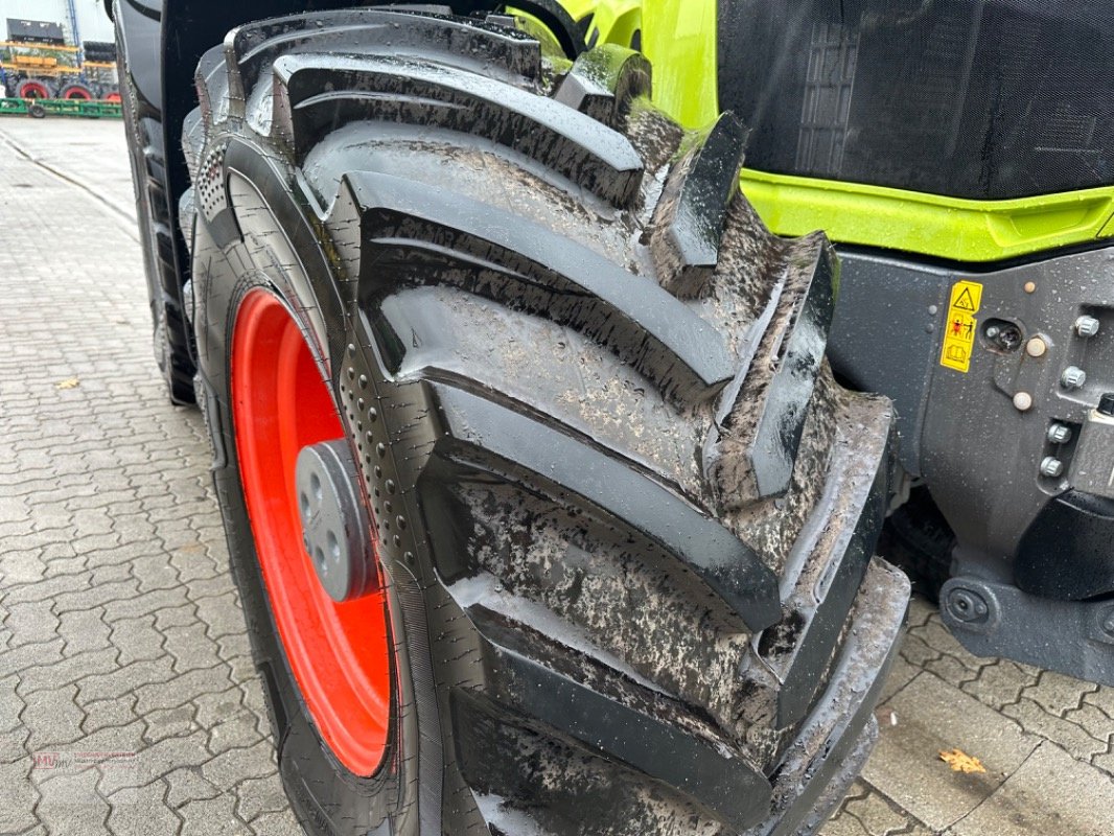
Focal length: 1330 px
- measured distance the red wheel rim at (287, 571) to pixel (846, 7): 1.12 m
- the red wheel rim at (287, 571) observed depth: 2.00 m
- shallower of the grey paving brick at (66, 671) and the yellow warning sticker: The yellow warning sticker
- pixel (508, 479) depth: 1.29 m
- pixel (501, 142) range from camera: 1.45 m
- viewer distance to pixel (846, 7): 1.71 m
